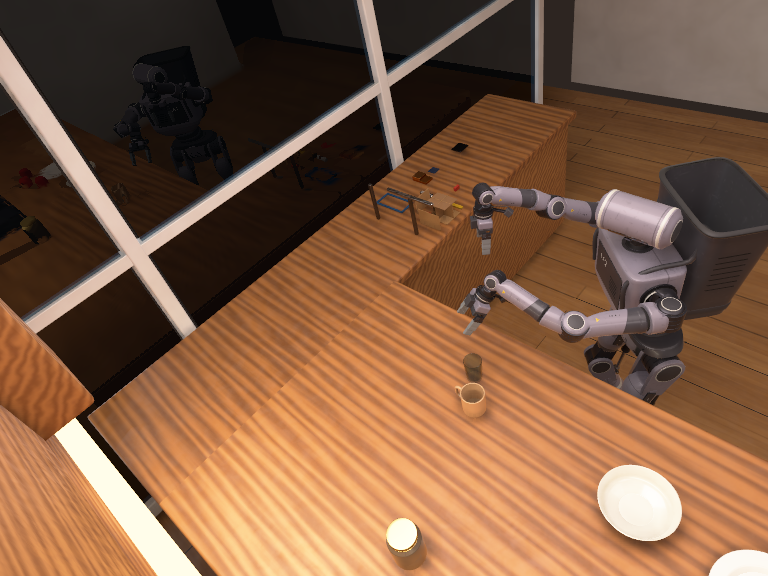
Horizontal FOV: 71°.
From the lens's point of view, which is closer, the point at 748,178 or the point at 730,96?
the point at 748,178

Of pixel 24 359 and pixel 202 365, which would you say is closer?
pixel 24 359

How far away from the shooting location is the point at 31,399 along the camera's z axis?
1351 millimetres

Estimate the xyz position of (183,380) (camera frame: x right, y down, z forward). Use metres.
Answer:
(-0.851, 0.393, 2.299)

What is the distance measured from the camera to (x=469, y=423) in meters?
1.90

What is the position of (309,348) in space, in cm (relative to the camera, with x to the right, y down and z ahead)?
(-31.5, 25.6, 228.7)

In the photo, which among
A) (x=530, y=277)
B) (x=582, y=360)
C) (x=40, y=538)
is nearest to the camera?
(x=40, y=538)

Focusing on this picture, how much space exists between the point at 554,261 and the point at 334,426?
2205 mm

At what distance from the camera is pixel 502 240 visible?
321.7cm

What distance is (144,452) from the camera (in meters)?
2.08

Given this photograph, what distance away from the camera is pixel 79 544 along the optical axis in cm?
92.5

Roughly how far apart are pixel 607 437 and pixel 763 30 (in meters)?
3.86

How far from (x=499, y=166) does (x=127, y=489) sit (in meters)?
2.36

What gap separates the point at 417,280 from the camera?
2.69m

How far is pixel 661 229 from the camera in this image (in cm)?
161.5

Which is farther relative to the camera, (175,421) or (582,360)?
(582,360)

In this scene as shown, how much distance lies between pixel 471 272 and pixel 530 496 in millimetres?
1581

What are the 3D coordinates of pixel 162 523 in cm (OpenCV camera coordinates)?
(-116.2, 123.5, 284.0)

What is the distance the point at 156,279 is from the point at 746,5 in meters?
4.47

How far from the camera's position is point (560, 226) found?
151.55 inches

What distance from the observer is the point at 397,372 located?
2110 mm

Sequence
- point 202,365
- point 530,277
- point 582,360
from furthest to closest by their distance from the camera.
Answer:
point 530,277
point 582,360
point 202,365

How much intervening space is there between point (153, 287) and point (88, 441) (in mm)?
1015
